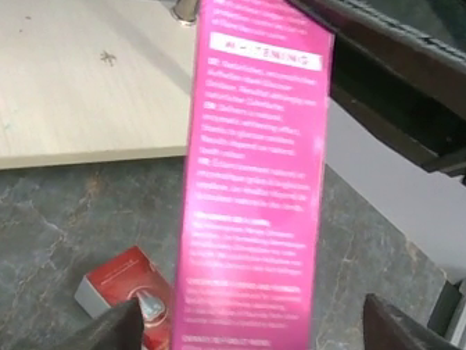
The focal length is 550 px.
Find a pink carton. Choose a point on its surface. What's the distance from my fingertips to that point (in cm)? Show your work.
Where the fingertips would meet: pixel (251, 311), depth ≈ 14.9 cm
Pink carton: pixel (254, 168), depth ≈ 12.3 cm
Ahead = object depth − fingertip depth = 12.3 − 14.9 = -2.6 cm
Right of the fingertips ≈ 0.1 cm
Down from the fingertips ≈ -3.5 cm
Straight-line distance = √(ahead² + right² + down²) = √((-2.6)² + 0.1² + (-3.5)²) = 4.4 cm
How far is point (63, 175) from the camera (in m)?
0.511
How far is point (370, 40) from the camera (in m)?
0.128
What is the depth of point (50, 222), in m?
0.481
